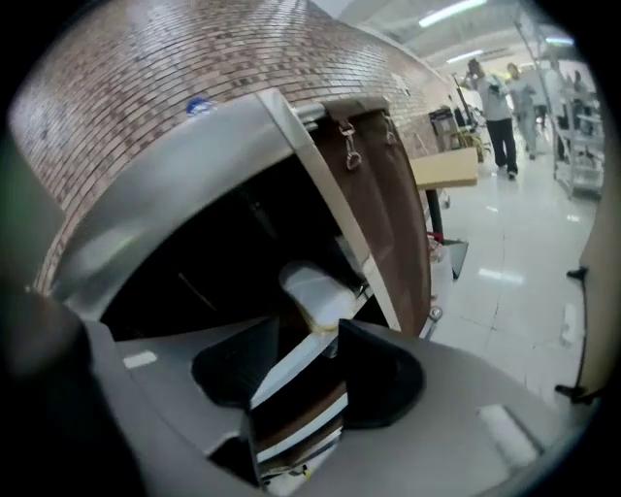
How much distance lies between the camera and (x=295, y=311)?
0.917ft

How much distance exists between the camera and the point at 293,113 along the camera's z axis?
12.1 centimetres

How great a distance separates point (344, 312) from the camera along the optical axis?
21.2 centimetres

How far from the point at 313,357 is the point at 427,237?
1.390 ft

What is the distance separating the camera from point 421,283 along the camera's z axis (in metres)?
0.40

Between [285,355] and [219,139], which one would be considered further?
[285,355]

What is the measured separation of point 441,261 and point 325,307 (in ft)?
2.28

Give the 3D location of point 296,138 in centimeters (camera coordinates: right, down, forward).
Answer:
(-1.4, -10.9, 12.6)

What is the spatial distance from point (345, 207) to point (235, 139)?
0.13 m

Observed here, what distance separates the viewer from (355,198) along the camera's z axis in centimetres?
21.2

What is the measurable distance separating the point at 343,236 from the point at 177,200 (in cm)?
16.7

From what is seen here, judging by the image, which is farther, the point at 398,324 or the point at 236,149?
the point at 398,324

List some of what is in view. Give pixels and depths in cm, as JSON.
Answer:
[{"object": "white slipper", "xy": [316, 291], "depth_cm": 26.3}]

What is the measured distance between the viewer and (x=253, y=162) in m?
0.11

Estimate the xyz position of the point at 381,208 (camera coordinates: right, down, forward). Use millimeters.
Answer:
(129, -71, 245)

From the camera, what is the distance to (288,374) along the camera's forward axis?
0.19 meters

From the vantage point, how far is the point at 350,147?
185 mm

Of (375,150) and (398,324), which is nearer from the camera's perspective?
(375,150)
